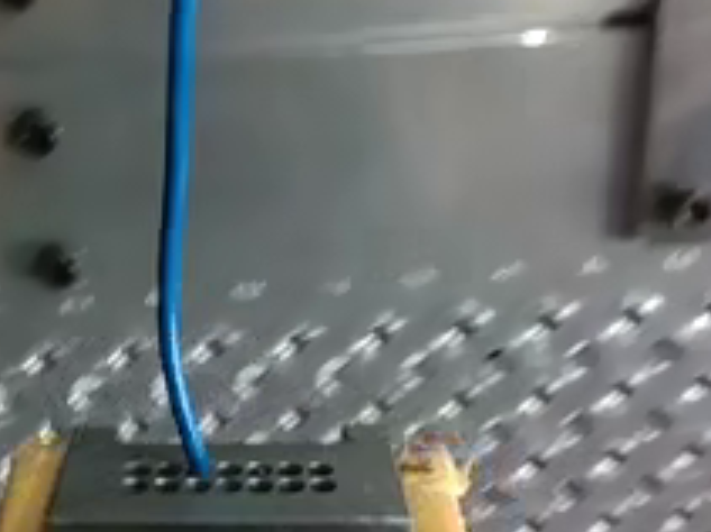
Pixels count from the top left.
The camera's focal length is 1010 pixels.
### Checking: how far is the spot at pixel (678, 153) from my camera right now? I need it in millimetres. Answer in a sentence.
Measured from the camera, the spot at pixel (678, 153) is 229 millimetres away.

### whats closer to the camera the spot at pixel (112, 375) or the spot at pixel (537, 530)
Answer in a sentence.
In the comparison between the spot at pixel (112, 375) and the spot at pixel (537, 530), the closer to the camera is the spot at pixel (112, 375).

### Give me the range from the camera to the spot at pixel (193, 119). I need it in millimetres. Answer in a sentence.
The range from the camera to the spot at pixel (193, 119) is 209 millimetres.

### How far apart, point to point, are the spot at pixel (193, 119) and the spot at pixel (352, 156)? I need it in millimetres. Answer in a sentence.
The spot at pixel (193, 119) and the spot at pixel (352, 156) sit about 34 millimetres from each other.

